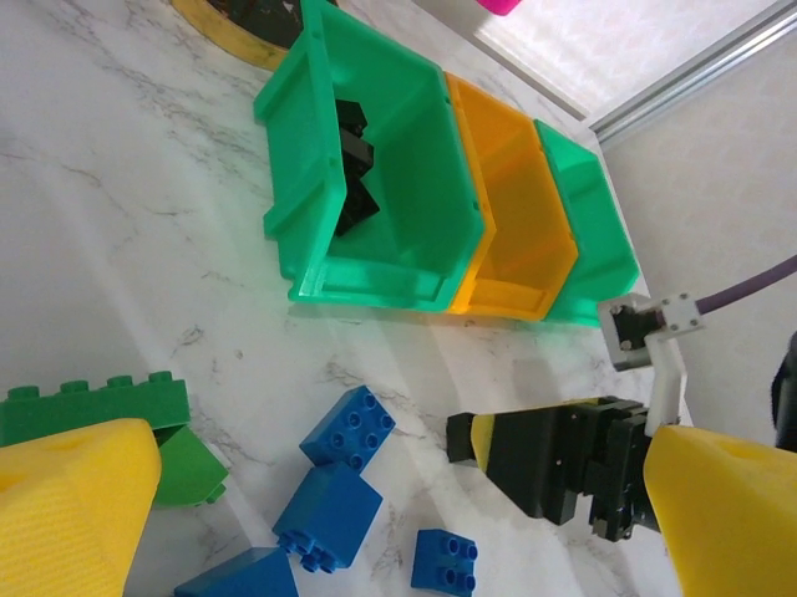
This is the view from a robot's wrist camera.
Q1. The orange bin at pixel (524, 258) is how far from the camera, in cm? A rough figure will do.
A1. 43 cm

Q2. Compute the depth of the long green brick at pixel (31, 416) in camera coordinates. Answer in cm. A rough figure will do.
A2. 17 cm

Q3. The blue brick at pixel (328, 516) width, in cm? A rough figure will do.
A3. 4 cm

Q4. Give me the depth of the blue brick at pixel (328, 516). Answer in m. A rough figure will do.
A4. 0.23 m

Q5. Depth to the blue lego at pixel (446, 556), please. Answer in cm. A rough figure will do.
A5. 28 cm

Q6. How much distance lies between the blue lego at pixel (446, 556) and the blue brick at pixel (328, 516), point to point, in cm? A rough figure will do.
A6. 9 cm

